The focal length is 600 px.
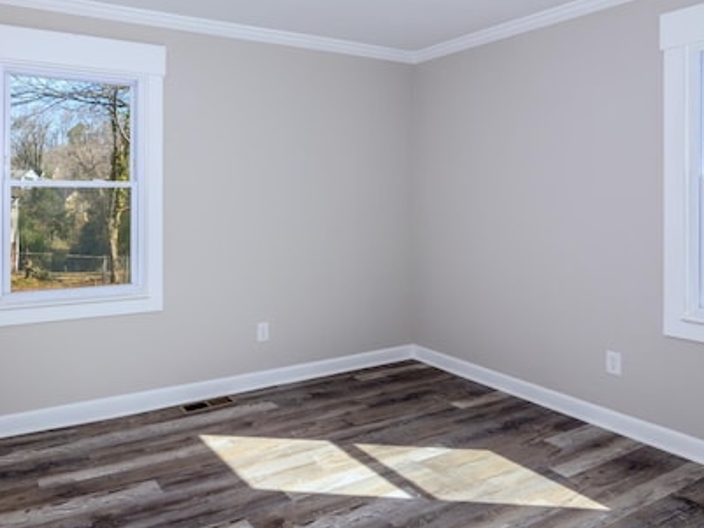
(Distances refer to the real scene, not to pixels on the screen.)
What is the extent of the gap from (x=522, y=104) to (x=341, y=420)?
2300mm

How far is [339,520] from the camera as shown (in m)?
2.58

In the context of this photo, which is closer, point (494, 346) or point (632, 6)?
point (632, 6)

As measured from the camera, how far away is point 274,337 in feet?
13.8

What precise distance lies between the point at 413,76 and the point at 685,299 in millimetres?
2532

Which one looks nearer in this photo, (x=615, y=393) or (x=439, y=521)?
(x=439, y=521)

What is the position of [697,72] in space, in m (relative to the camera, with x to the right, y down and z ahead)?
(1.71, -0.96, 3.11)

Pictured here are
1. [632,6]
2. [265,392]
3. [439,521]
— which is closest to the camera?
[439,521]

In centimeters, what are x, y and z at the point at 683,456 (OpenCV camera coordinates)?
(165, 96, 329)

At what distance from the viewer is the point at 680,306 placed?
3.27 metres

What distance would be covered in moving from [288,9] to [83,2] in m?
1.19

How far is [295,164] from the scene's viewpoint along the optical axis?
420 centimetres

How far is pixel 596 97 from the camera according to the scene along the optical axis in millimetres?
3539

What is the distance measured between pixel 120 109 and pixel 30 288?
1.20 meters

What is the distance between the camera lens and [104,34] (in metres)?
3.33

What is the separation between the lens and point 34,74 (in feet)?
10.4

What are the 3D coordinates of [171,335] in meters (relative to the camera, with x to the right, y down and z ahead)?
(-1.15, 0.45, 3.75)

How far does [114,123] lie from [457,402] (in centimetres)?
278

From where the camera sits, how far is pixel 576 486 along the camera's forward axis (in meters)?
2.95

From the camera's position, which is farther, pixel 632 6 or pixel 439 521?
pixel 632 6

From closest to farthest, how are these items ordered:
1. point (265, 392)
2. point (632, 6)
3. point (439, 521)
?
point (439, 521) → point (632, 6) → point (265, 392)

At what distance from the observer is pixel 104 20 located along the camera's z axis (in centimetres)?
332

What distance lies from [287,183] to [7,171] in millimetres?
1784
